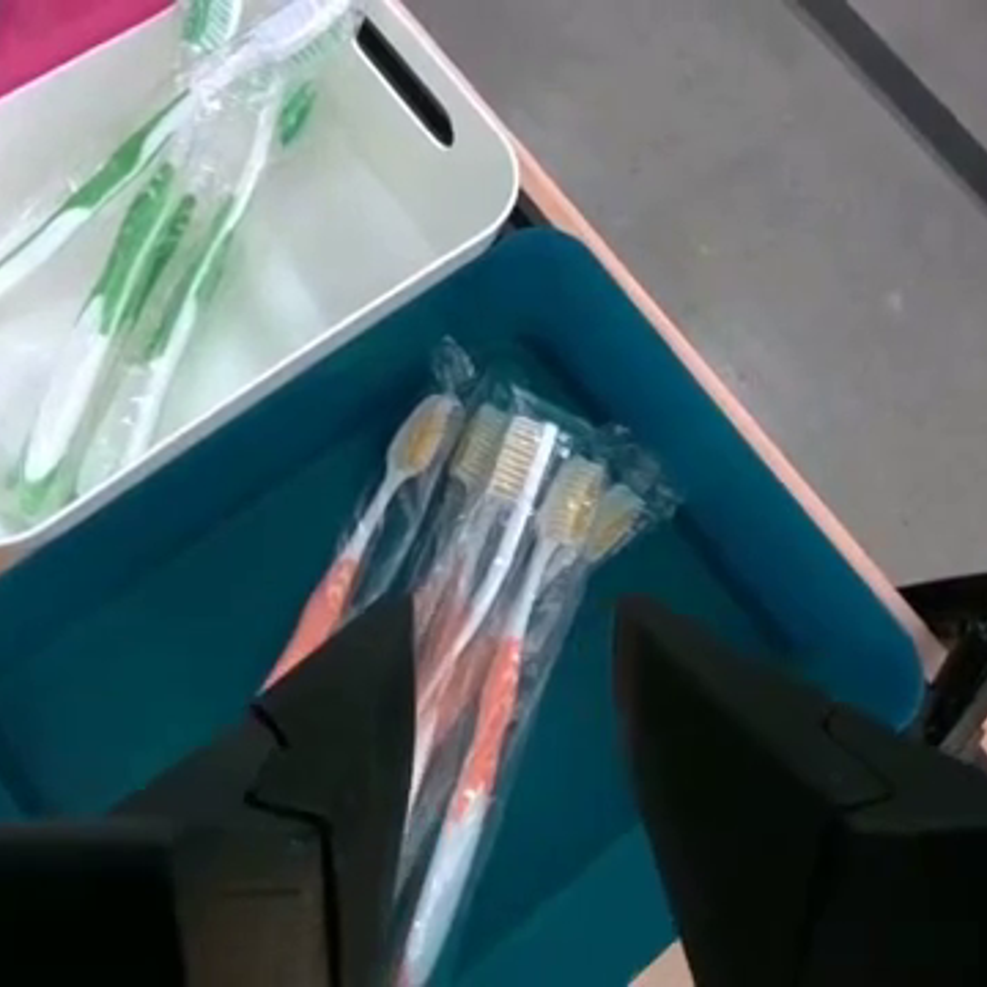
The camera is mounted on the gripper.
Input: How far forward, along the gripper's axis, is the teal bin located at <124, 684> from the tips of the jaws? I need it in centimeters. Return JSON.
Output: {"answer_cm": 15.7}
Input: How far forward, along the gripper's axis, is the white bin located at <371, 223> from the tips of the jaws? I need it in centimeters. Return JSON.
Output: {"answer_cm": 26.0}
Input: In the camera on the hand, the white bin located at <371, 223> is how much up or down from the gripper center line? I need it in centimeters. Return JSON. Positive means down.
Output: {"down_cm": -3.1}
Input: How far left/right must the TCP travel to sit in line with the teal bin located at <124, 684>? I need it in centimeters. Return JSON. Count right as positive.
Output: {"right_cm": -11.7}
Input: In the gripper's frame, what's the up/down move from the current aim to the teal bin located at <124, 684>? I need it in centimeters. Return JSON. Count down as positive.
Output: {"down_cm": 10.7}
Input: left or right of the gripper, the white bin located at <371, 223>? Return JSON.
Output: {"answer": "left"}
